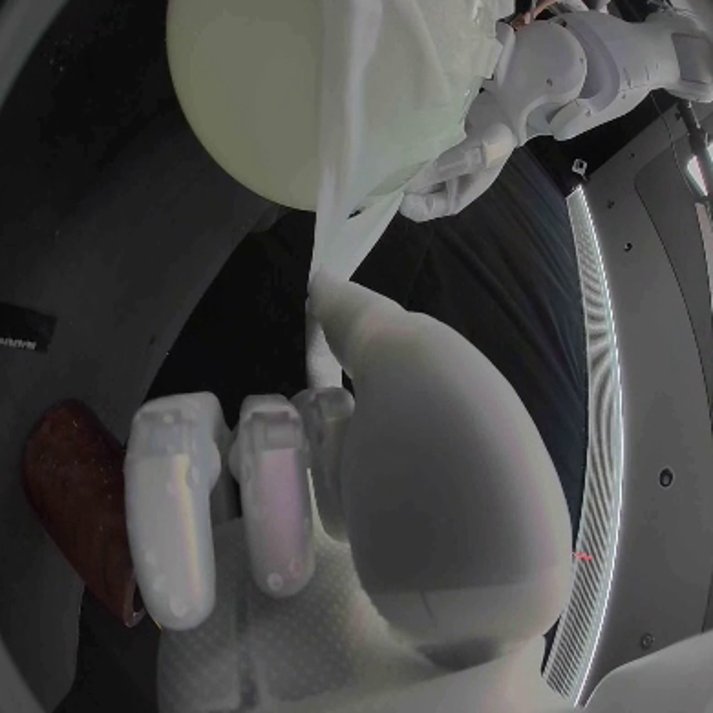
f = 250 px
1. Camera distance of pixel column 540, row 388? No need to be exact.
about 89 centimetres
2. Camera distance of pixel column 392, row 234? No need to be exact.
about 76 centimetres
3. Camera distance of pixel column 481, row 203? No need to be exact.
about 100 centimetres
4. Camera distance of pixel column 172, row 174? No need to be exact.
about 14 centimetres
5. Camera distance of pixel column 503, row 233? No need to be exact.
about 101 centimetres
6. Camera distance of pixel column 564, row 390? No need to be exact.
about 97 centimetres
